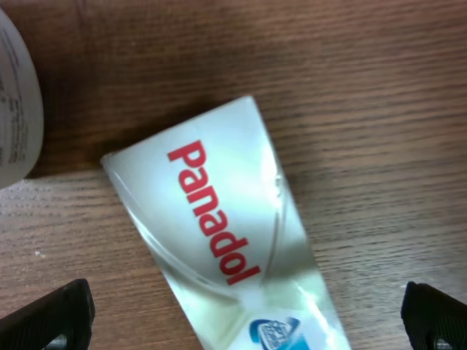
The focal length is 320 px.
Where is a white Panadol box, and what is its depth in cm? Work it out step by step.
Position in the image: (198, 178)
Opposite edges: (168, 281), (302, 225)
Span in pixels = sqrt((302 - 168)**2 + (281 - 225)**2) = 145 px
True span ~ 4.7 cm
Depth = focal length * true span / span in pixels = 320 * 4.7 / 145 = 10.4 cm
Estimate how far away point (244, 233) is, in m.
0.103
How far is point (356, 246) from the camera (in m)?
0.140
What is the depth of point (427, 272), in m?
0.146
